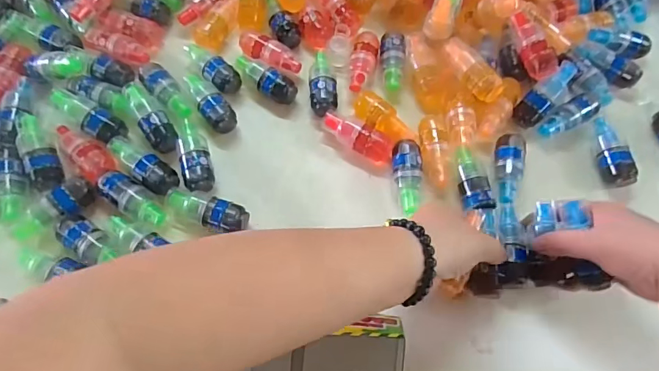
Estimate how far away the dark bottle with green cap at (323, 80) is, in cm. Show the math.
Edge pixels: (318, 50), (322, 117)
Real size ≈ 7.4 cm
Size in pixels = √((322 - 318)² + (117 - 50)²) = 67 px
Focal length ≈ 440 px
Distance from the camera = focal length × real size / size in pixels = 440 × 7.4 / 67 = 48.6 cm
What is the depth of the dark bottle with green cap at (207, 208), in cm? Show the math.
Edge pixels: (164, 199), (248, 224)
Real size ≈ 8.4 cm
Size in pixels = √((248 - 164)² + (224 - 199)²) = 88 px
Distance from the camera = focal length × real size / size in pixels = 440 × 8.4 / 88 = 42.0 cm
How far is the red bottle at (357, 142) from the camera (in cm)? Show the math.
Edge pixels: (323, 116), (390, 160)
Real size ≈ 8.5 cm
Size in pixels = √((390 - 323)² + (160 - 116)²) = 80 px
Distance from the camera = focal length × real size / size in pixels = 440 × 8.5 / 80 = 46.8 cm
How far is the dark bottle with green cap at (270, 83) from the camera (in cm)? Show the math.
Edge pixels: (235, 62), (296, 97)
Real size ≈ 7.8 cm
Size in pixels = √((296 - 235)² + (97 - 62)²) = 70 px
Distance from the camera = focal length × real size / size in pixels = 440 × 7.8 / 70 = 49.0 cm
